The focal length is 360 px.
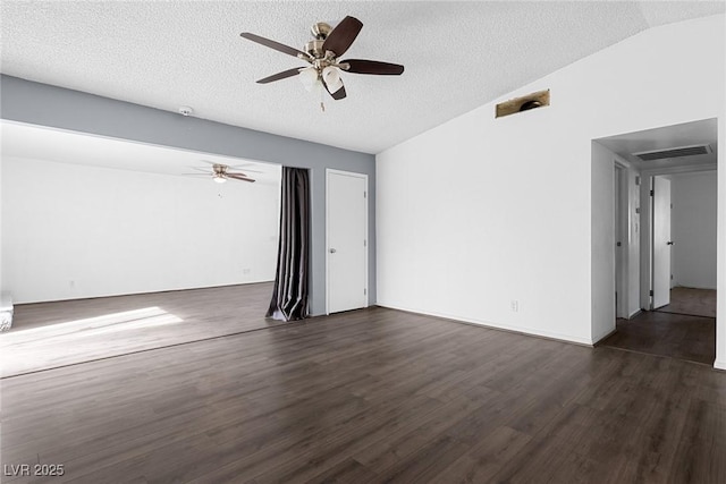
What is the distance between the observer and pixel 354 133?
5090mm

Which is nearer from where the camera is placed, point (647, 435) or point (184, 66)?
point (647, 435)

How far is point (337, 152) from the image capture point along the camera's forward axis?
5637 millimetres

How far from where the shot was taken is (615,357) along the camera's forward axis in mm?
3449

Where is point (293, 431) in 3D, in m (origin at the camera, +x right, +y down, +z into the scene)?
(-0.43, 1.17, 2.20)

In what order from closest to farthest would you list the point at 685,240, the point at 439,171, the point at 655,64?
the point at 655,64 → the point at 439,171 → the point at 685,240

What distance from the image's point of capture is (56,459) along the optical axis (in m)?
1.93

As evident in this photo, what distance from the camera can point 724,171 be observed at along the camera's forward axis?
3.09 meters

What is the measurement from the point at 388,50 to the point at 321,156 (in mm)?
2386

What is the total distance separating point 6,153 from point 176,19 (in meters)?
5.87

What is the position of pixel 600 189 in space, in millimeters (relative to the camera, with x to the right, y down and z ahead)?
(2658, -584, 3982)

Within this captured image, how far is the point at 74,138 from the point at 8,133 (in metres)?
0.75

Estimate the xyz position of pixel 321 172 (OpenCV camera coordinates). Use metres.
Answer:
(-0.63, -1.06, 5.43)

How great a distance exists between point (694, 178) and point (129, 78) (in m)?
9.98

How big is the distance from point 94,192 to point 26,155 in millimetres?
1125

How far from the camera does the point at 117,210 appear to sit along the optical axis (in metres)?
7.30

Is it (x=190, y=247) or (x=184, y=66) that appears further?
(x=190, y=247)

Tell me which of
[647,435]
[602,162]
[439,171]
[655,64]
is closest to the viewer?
[647,435]

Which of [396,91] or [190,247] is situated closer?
[396,91]

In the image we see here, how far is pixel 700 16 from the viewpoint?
313cm

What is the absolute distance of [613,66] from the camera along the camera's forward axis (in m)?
3.61

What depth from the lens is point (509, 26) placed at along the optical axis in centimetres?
313

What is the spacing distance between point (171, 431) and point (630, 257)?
577 cm
